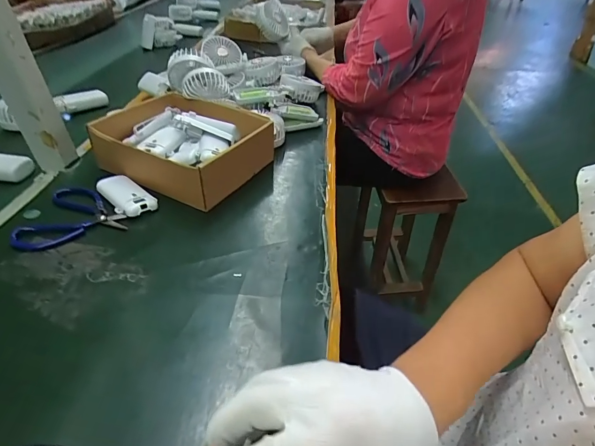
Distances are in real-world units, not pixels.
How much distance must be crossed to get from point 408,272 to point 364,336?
876mm

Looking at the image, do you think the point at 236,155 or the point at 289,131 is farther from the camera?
the point at 289,131

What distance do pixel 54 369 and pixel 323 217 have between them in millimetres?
326

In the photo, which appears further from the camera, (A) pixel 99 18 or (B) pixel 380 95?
(A) pixel 99 18

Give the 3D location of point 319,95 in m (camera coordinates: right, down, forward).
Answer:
(0.051, -0.286, 0.806)

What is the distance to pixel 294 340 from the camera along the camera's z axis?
349mm

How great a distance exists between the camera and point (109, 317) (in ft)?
1.20

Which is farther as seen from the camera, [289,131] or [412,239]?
[412,239]

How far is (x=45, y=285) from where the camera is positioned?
0.39 metres

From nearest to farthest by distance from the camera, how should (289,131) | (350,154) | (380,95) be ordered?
1. (289,131)
2. (380,95)
3. (350,154)

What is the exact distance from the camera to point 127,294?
38.5cm

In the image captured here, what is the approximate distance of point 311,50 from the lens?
2.914ft

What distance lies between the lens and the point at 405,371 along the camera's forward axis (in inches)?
10.62

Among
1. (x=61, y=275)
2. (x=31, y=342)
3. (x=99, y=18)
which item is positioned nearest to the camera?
(x=31, y=342)

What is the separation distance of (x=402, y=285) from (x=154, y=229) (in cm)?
87.6

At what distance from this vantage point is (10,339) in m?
0.34

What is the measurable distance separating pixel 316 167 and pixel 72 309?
1.240 ft

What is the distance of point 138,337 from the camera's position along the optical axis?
0.35m

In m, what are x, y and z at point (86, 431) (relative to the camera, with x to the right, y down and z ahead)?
(-0.164, 0.164, 0.294)

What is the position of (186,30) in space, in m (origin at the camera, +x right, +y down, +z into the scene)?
(-0.331, -0.583, 1.115)

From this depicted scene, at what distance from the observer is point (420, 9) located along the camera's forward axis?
1.998 ft

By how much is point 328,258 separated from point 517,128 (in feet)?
8.38

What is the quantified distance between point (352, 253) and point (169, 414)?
3.591 feet
